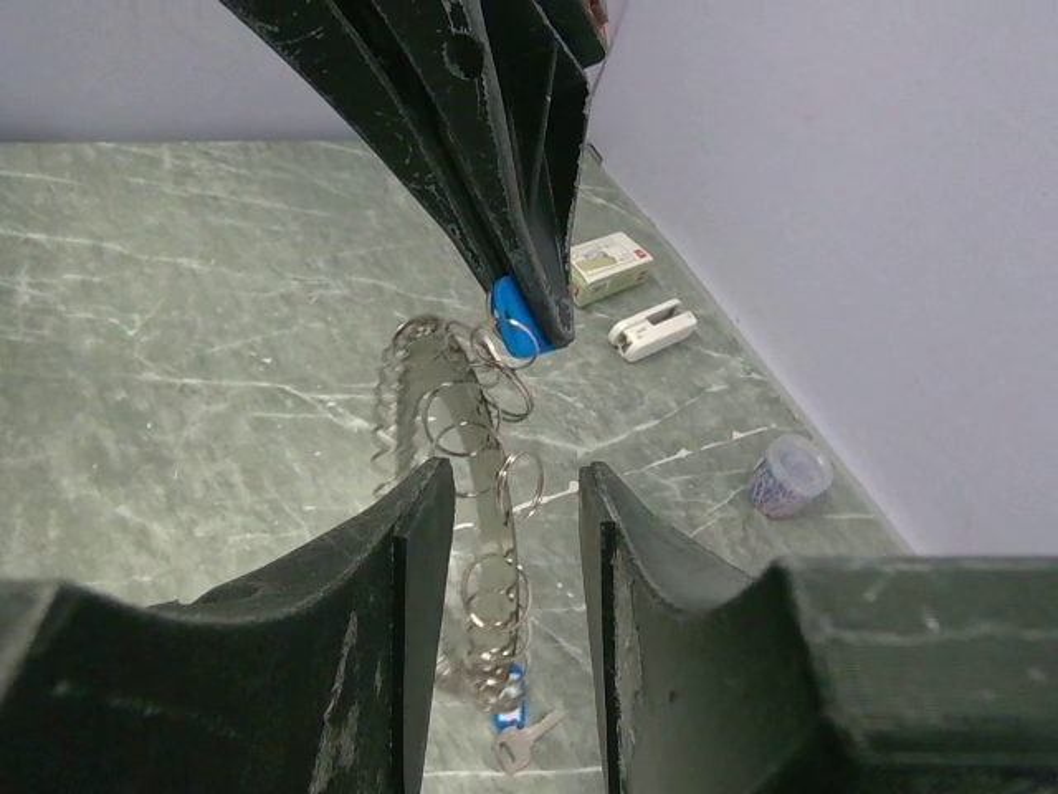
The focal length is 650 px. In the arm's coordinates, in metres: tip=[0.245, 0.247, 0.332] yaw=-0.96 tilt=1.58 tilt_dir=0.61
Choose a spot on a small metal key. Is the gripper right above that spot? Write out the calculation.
Small metal key: at (513, 745)
Going straight down, the gripper lands at: (382, 752)
Offset right in the picture ~ 0.081 m
Offset up in the picture ~ 0.009 m
Picture right, in the arm's axes = (cos(yaw), sin(yaw)) = (cos(-0.96), sin(-0.96)) = (0.574, -0.819)
Picture up, in the arm's axes = (-sin(yaw), cos(yaw)) = (0.819, 0.574)
Move = offset right * picture right + offset up * picture up = 0.081 * (0.574, -0.819) + 0.009 * (0.819, 0.574) = (0.054, -0.061) m
Target = tip + move = (0.245, 0.247) + (0.054, -0.061) = (0.299, 0.186) m
Distance to move = sqrt(0.054**2 + (-0.061)**2) = 0.081 m
Lined up (within 0.02 m)? 0.081 >= 0.02, so no
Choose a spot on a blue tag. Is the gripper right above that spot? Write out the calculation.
Blue tag: at (508, 305)
Going straight down, the gripper lands at: (382, 752)
Offset right in the picture ~ -0.009 m, after correcting for the viewing angle (in raw pixels, the point is right of the landing spot)
Offset up in the picture ~ 0.043 m
Picture right, in the arm's axes = (cos(yaw), sin(yaw)) = (cos(-0.96), sin(-0.96)) = (0.574, -0.819)
Picture up, in the arm's axes = (-sin(yaw), cos(yaw)) = (0.819, 0.574)
Move = offset right * picture right + offset up * picture up = -0.009 * (0.574, -0.819) + 0.043 * (0.819, 0.574) = (0.030, 0.032) m
Target = tip + move = (0.245, 0.247) + (0.030, 0.032) = (0.275, 0.279) m
Distance to move = sqrt(0.030**2 + 0.032**2) = 0.044 m
Lined up (within 0.02 m)? 0.044 >= 0.02, so no
